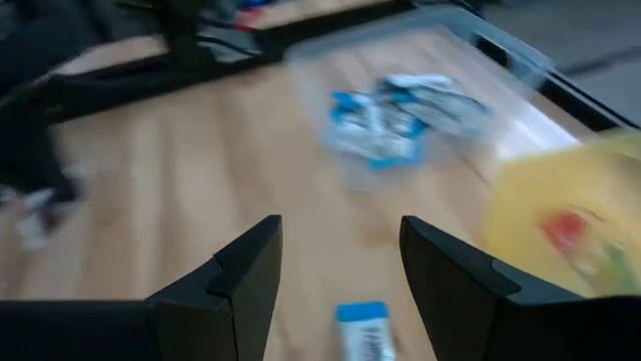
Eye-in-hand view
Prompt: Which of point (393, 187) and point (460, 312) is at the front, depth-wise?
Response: Point (460, 312)

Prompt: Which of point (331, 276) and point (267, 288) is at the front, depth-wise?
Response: Point (267, 288)

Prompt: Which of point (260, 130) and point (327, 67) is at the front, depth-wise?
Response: Point (260, 130)

